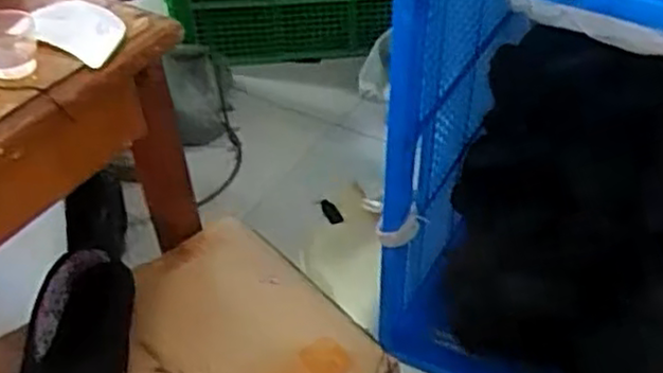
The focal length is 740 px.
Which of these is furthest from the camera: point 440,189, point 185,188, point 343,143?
point 343,143

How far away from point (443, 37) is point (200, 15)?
929mm

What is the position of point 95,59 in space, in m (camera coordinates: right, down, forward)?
(-0.221, -0.119, 0.749)

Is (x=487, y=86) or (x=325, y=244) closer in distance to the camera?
(x=487, y=86)

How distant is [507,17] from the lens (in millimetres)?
1045

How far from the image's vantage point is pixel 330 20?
5.511ft

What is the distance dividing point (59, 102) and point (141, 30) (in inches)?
4.73

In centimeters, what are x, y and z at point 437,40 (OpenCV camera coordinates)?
(12.5, -16.8, 86.6)

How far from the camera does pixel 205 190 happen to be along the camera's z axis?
146.7cm

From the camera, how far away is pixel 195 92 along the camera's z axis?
1.496 metres

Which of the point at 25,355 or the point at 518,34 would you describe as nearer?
the point at 25,355

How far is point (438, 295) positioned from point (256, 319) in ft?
1.244

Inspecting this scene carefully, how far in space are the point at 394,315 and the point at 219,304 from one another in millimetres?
363

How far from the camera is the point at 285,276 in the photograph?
0.882m

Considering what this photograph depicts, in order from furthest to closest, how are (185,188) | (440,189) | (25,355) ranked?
(440,189), (185,188), (25,355)

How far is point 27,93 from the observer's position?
2.257 feet

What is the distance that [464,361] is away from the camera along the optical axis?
1.114 m

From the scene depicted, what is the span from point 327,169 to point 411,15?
701 millimetres

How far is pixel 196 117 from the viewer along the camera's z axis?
1486 millimetres

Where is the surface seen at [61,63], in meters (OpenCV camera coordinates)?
(-0.244, -0.111, 0.724)

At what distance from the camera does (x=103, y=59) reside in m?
0.754

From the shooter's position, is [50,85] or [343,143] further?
[343,143]

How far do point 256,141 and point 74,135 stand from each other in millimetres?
836
